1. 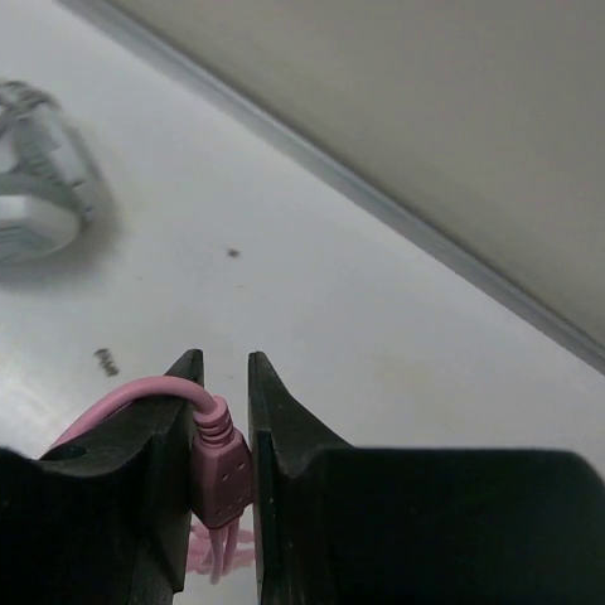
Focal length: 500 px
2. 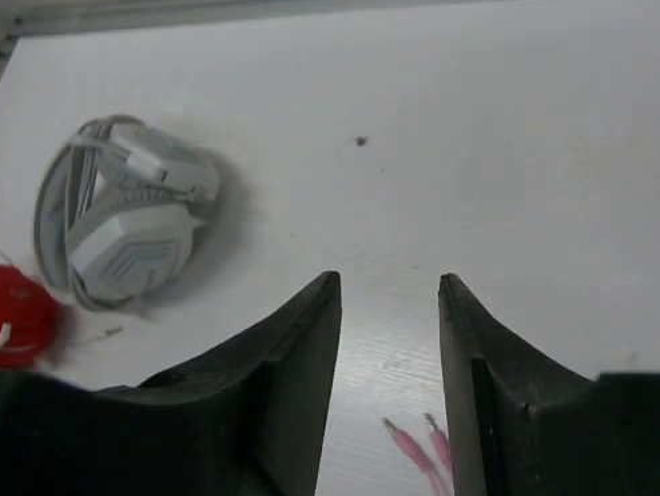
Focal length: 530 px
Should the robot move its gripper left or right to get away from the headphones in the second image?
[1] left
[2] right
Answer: [2]
